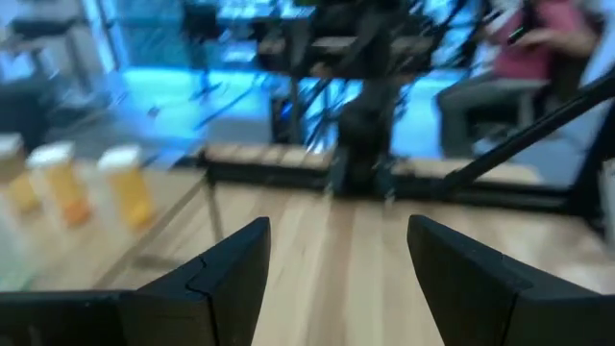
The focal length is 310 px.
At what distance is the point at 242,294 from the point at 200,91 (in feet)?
13.934

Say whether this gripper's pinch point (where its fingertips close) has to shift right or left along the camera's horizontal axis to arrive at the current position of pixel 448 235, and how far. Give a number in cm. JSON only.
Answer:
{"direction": "right", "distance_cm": 2.8}

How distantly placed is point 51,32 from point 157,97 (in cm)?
114.7

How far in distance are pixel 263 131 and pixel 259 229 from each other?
2957mm

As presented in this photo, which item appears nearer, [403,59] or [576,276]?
[403,59]

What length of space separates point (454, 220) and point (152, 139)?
9.676ft

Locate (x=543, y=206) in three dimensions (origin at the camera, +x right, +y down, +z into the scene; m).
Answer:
(0.389, 0.050, 0.515)

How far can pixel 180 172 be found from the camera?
1.116ft

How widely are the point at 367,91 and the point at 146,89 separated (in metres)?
4.265

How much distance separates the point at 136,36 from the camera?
3.996 metres

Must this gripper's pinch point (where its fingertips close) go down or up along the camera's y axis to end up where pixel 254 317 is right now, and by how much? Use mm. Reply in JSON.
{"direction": "down", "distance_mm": 21}

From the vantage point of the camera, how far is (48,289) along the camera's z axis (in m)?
0.199

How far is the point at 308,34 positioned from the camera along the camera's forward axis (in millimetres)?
295

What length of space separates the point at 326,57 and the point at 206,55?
418.0cm

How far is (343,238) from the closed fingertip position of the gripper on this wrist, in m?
0.365

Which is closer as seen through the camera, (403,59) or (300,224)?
(403,59)

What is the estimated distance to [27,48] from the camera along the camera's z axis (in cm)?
295.6

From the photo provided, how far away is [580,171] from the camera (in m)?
0.484

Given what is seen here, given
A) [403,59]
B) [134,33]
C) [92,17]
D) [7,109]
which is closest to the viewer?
[403,59]

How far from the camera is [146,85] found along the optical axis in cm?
410.0

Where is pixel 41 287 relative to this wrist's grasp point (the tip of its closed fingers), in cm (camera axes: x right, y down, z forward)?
(-18.5, 5.4, 9.1)

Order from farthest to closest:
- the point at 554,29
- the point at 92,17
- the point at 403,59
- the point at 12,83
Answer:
the point at 92,17, the point at 12,83, the point at 554,29, the point at 403,59

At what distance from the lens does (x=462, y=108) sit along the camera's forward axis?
1.926 meters

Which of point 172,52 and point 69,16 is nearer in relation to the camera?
point 69,16

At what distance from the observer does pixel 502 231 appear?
0.478 metres

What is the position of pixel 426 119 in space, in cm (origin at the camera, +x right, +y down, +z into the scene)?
(119.4, -58.2, 321.3)

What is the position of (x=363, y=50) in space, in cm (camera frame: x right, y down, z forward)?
(4.7, -11.1, 27.6)
